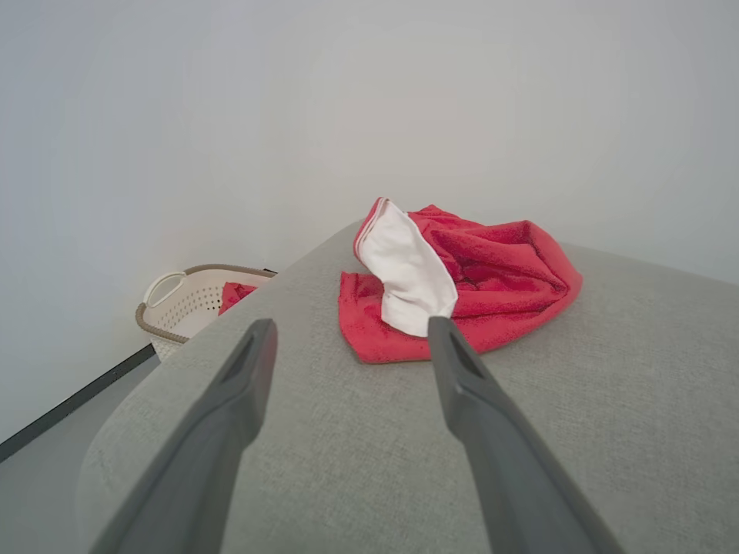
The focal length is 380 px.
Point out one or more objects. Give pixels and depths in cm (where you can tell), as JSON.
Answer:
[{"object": "garment", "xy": [475, 288]}, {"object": "basket", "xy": [190, 304], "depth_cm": 88.8}]

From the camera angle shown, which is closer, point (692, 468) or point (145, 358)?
point (692, 468)

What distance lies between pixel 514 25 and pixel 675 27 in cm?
22.0

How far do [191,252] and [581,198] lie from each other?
0.808 meters

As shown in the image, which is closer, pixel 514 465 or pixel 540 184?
pixel 514 465

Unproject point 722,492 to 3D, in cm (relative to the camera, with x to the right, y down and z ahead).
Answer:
(20.9, 12.7, 21.0)

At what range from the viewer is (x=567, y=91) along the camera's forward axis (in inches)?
24.11

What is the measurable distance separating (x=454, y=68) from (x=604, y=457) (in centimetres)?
64.6

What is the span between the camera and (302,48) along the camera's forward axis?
30.13 inches

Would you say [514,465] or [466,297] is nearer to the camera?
[514,465]

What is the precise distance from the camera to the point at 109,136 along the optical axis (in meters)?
0.623

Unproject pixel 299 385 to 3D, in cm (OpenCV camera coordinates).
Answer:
(-5.3, 8.2, 27.7)

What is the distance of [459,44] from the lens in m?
0.649

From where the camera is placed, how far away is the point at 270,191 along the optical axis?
95.2 cm

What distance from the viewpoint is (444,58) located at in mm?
667

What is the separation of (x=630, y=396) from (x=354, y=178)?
68.0cm

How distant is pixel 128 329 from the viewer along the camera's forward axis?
0.768 meters

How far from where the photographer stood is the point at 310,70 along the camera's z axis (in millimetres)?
776
